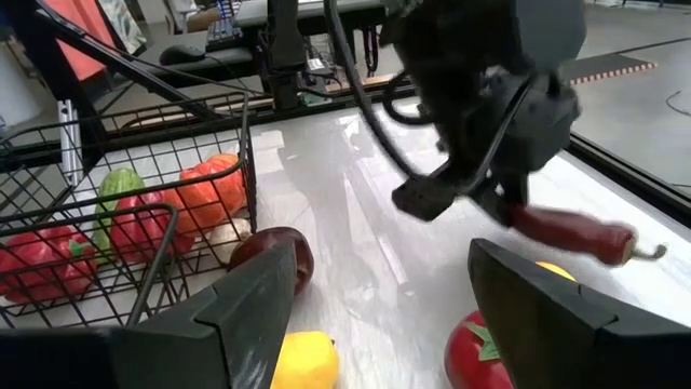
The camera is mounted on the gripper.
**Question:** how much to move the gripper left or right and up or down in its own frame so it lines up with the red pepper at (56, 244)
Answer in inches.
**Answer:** Left: 11.5 inches, down: 4.1 inches

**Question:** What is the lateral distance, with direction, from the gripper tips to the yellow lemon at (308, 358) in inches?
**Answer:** Left: 1.5 inches

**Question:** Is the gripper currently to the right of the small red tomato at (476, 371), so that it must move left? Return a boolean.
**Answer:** False

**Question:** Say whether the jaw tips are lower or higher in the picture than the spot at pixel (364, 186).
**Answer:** Lower

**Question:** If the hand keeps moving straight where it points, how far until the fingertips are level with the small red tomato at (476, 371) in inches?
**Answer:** 2.3 inches

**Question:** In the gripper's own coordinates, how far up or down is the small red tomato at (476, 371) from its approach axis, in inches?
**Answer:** Down: 4.2 inches

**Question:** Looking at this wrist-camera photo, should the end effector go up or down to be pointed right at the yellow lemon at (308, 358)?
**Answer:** Down

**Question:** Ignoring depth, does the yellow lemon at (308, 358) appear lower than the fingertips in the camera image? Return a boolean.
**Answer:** True

